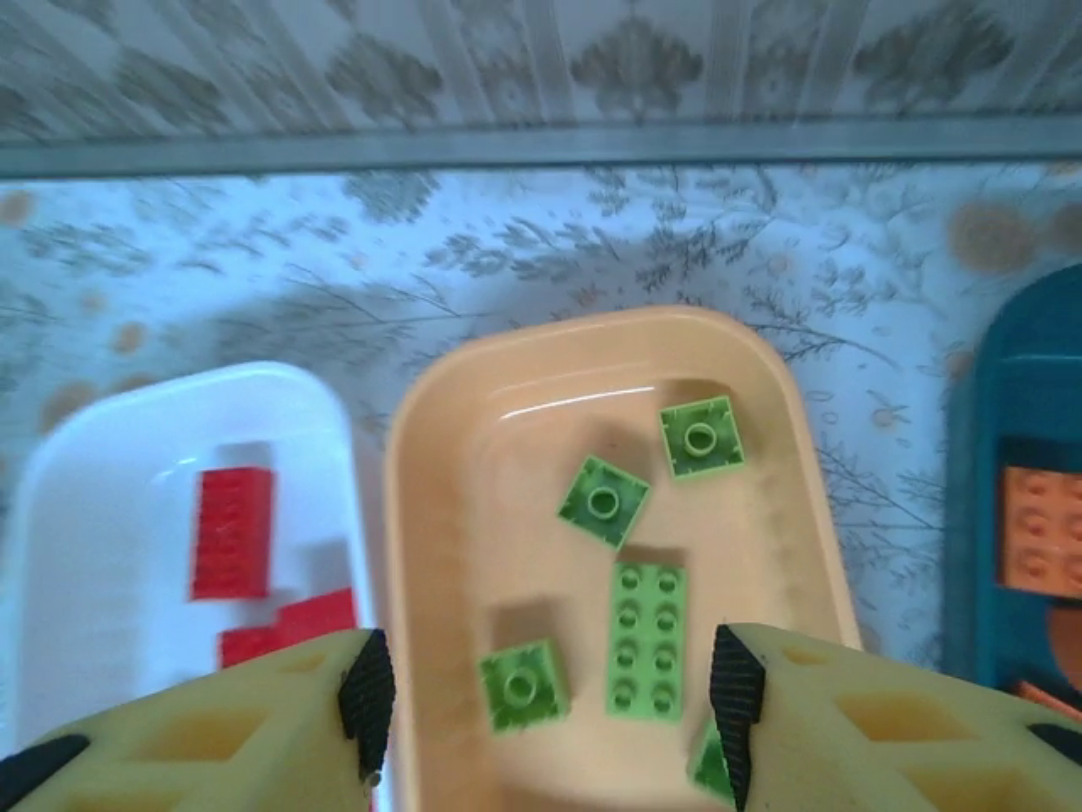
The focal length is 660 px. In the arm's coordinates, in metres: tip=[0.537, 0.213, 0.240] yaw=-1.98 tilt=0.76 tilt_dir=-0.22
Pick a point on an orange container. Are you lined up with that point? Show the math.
Orange container: at (497, 427)
Going straight down, the gripper lands at: (635, 628)
Error right in the picture ≈ -0.062 m
Error up in the picture ≈ 0.094 m
Picture right, in the arm's axes = (cos(yaw), sin(yaw)) = (cos(-1.98), sin(-1.98)) = (-0.398, -0.917)
Picture up, in the arm's axes = (-sin(yaw), cos(yaw)) = (0.917, -0.398)
Move = error right × picture right + error up × picture up = -0.062 × (-0.398, -0.917) + 0.094 × (0.917, -0.398) = (0.111, 0.019) m
Target = tip + move = (0.537, 0.213) + (0.111, 0.019) = (0.648, 0.232) m
Length of the move = √(0.111² + 0.019²) = 0.113 m
Lined up (within 0.02 m)? 0.113 ≥ 0.02, so no
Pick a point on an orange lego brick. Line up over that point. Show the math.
Orange lego brick: at (1042, 499)
Going straight down, the gripper lands at: (635, 628)
Error right in the picture ≈ 0.165 m
Error up in the picture ≈ 0.045 m
Picture right, in the arm's axes = (cos(yaw), sin(yaw)) = (cos(-1.98), sin(-1.98)) = (-0.398, -0.917)
Picture up, in the arm's axes = (-sin(yaw), cos(yaw)) = (0.917, -0.398)
Move = error right × picture right + error up × picture up = 0.165 × (-0.398, -0.917) + 0.045 × (0.917, -0.398) = (-0.024, -0.169) m
Target = tip + move = (0.537, 0.213) + (-0.024, -0.169) = (0.513, 0.044) m
Length of the move = √((-0.024)² + (-0.169)²) = 0.171 m
Already lined up (within 0.02 m)? 0.171 ≥ 0.02, so no
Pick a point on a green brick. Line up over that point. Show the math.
Green brick: at (644, 684)
Going straight down, the gripper lands at: (635, 628)
Error right in the picture ≈ 0.003 m
Error up in the picture ≈ -0.023 m
Picture right, in the arm's axes = (cos(yaw), sin(yaw)) = (cos(-1.98), sin(-1.98)) = (-0.398, -0.917)
Picture up, in the arm's axes = (-sin(yaw), cos(yaw)) = (0.917, -0.398)
Move = error right × picture right + error up × picture up = 0.003 × (-0.398, -0.917) + (-0.023) × (0.917, -0.398) = (-0.022, 0.006) m
Target = tip + move = (0.537, 0.213) + (-0.022, 0.006) = (0.515, 0.219) m
Length of the move = √((-0.022)² + 0.006²) = 0.023 m
Already lined up (within 0.02 m)? 0.023 ≥ 0.02, so no
